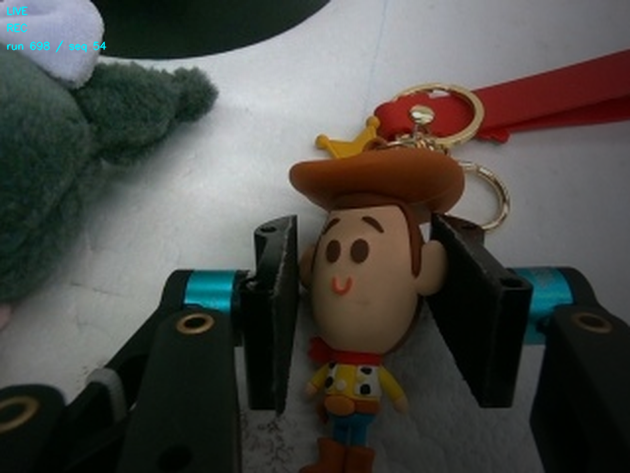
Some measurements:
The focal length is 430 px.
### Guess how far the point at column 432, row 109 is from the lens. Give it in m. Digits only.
0.134

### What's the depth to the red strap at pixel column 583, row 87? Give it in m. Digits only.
0.133

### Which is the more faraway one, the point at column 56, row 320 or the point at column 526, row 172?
point at column 526, row 172

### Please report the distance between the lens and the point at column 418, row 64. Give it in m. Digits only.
0.153

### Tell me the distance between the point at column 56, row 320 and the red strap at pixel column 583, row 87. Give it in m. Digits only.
0.166

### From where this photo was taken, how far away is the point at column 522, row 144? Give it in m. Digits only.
0.136

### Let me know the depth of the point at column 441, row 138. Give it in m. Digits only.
0.127

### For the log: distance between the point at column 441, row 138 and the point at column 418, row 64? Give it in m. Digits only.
0.042

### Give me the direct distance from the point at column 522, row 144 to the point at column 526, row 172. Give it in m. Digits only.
0.011

